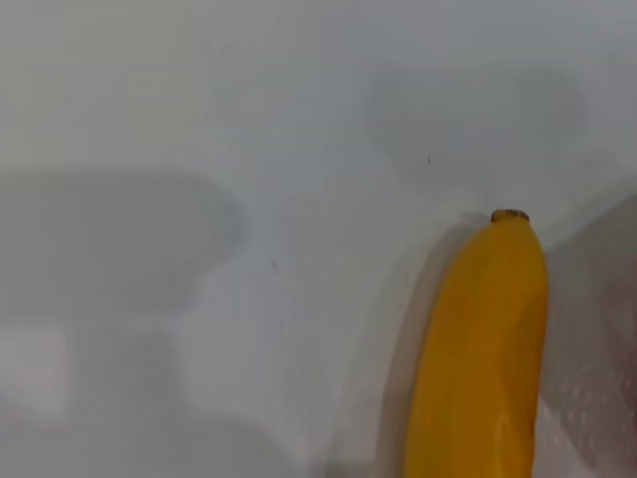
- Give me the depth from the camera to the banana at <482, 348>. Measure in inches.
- 7.7 in
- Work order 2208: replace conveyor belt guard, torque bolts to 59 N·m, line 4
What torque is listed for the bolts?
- The bolts are to be torqued to 59 N·m.
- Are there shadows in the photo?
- Yes, there are shadows on the pale surface.
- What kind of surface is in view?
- a plain, pale grey-white surface
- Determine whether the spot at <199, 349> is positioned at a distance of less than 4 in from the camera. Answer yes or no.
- no
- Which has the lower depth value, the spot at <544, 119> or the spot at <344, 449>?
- the spot at <344, 449>
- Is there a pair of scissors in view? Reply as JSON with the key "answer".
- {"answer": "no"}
